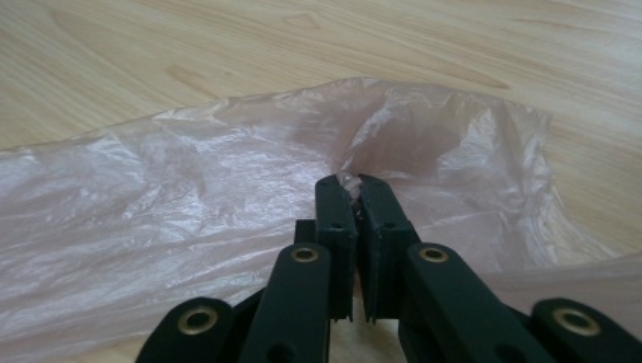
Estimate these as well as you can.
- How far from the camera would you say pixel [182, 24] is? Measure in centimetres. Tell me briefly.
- The distance between the lens and pixel [182, 24] is 17.0 centimetres.
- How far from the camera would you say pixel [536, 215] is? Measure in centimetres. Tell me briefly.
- The distance between the lens and pixel [536, 215] is 9.7 centimetres.
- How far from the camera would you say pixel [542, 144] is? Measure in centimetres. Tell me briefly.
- The distance between the lens and pixel [542, 144] is 12.1 centimetres.
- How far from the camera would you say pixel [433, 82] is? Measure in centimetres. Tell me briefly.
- The distance between the lens and pixel [433, 82] is 14.4 centimetres.
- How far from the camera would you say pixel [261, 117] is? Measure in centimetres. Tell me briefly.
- The distance between the lens and pixel [261, 117] is 12.7 centimetres.
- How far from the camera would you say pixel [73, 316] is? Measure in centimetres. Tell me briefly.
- The distance between the lens and pixel [73, 316] is 8.8 centimetres.
